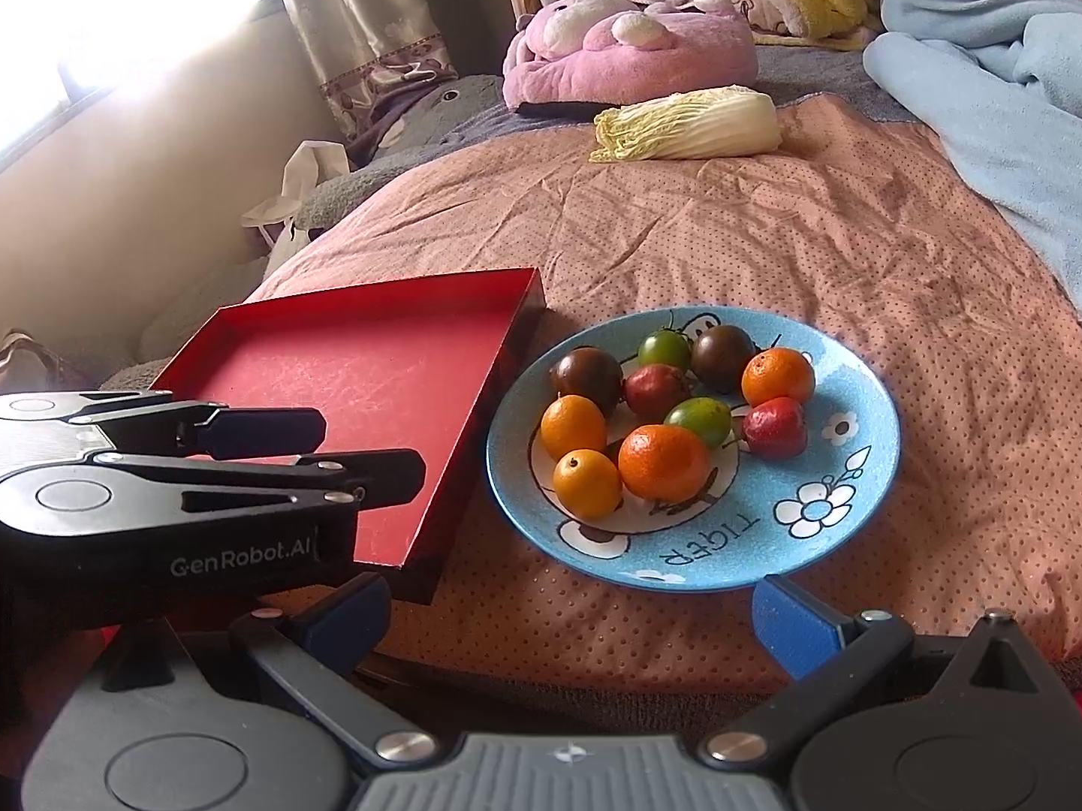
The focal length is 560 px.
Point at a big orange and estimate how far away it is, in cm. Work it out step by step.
Location: (663, 460)
Opposite edges: (618, 455), (709, 470)
Span in pixels = √((709 - 618)² + (470 - 455)²) = 92 px
True span ≈ 4.1 cm
Depth = focal length × true span / span in pixels = 560 × 4.1 / 92 = 25.0 cm
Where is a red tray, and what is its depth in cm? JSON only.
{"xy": [413, 362], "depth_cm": 37.9}
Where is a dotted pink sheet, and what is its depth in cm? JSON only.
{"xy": [1030, 497], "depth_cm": 21.4}
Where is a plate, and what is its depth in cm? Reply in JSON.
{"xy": [759, 517], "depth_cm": 24.5}
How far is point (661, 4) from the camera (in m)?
0.629
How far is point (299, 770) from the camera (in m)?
0.048
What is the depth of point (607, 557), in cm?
23.9
